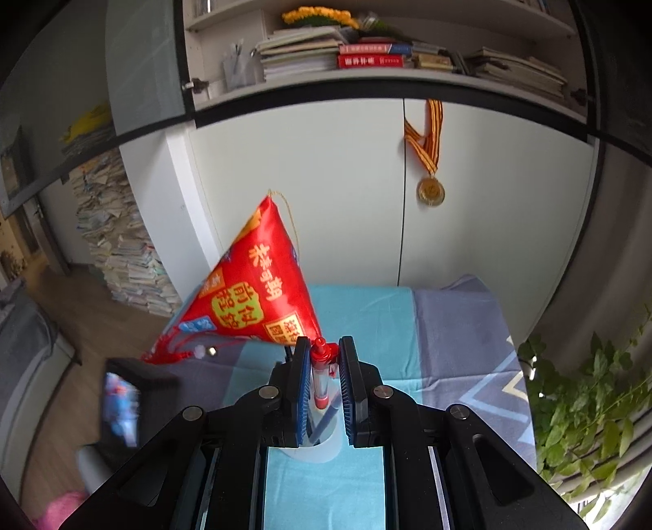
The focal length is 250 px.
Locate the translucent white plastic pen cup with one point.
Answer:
(326, 438)

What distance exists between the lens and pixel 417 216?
53.8 cm

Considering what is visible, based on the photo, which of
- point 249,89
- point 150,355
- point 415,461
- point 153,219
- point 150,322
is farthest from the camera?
point 150,322

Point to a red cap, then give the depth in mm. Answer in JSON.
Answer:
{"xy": [322, 352], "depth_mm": 117}

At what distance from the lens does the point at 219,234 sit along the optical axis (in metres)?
0.70

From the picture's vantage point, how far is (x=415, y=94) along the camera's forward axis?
378 mm

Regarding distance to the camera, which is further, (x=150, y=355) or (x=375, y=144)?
(x=375, y=144)

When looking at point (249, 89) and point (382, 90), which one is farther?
point (249, 89)

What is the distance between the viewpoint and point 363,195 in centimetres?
53.8

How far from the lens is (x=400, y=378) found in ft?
0.95

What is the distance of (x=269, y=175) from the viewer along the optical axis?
0.55 m

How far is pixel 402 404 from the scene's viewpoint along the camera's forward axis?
0.07m

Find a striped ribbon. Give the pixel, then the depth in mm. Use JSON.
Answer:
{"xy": [435, 129], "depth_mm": 398}

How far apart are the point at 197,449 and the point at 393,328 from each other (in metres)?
0.34

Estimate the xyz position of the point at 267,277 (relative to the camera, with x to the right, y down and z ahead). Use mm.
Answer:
(-66, -1, 290)

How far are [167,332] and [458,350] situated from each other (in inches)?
18.81

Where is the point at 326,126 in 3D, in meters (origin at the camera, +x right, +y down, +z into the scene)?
(0.005, -0.315, 0.454)

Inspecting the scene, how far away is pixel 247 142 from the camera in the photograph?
505mm

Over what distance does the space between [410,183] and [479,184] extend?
0.16 meters

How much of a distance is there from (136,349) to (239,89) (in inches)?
48.93
